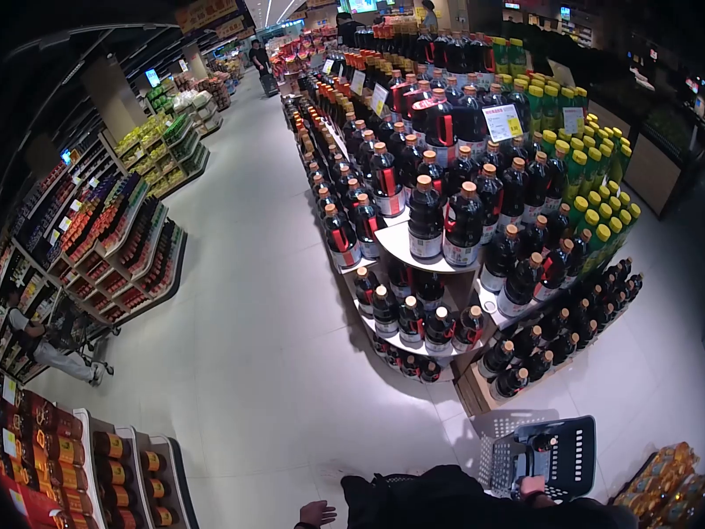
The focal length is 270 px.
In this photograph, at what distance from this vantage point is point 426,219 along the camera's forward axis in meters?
0.679

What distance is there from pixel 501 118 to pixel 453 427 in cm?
146.1

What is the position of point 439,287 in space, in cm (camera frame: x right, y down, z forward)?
(29.5, 7.8, 88.7)

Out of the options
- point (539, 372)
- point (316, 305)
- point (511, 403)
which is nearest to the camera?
point (539, 372)

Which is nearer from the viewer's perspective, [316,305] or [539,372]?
[539,372]

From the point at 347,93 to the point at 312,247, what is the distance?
1160mm

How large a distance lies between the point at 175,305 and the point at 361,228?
6.835 feet

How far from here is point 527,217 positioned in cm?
72.9

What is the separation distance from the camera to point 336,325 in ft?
5.656

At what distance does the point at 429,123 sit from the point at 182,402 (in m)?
2.196

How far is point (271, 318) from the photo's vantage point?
1.785 metres

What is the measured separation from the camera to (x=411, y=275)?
91.0 cm

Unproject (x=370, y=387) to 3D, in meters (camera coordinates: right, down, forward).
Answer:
(0.105, 0.717, 1.466)

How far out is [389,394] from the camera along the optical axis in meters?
1.412

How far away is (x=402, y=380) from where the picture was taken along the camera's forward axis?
1414 millimetres

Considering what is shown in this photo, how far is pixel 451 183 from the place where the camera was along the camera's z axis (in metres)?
0.749

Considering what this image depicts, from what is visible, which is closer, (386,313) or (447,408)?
(386,313)

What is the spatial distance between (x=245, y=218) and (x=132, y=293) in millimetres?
1334

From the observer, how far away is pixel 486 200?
25.61 inches

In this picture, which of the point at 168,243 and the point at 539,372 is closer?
the point at 539,372

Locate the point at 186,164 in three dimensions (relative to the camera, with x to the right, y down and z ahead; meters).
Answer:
(-2.357, -1.436, 3.139)

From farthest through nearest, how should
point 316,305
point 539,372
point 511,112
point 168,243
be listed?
point 168,243, point 316,305, point 539,372, point 511,112

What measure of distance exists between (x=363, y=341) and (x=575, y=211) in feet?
4.464
